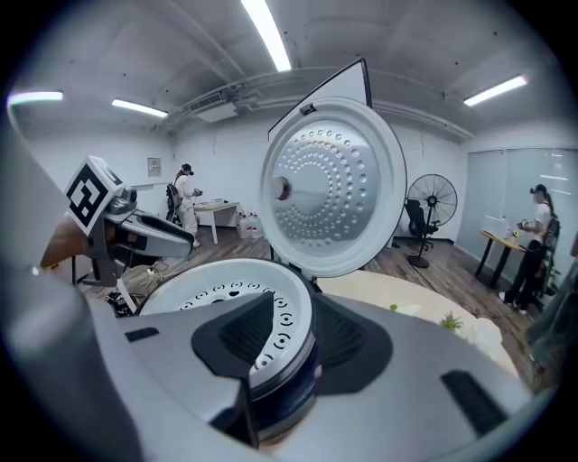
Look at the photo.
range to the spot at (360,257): 15cm
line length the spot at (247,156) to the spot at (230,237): 191cm
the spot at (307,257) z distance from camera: 22cm
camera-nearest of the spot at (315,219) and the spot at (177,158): The spot at (315,219)
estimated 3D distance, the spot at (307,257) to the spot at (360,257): 9cm
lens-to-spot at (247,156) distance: 285cm
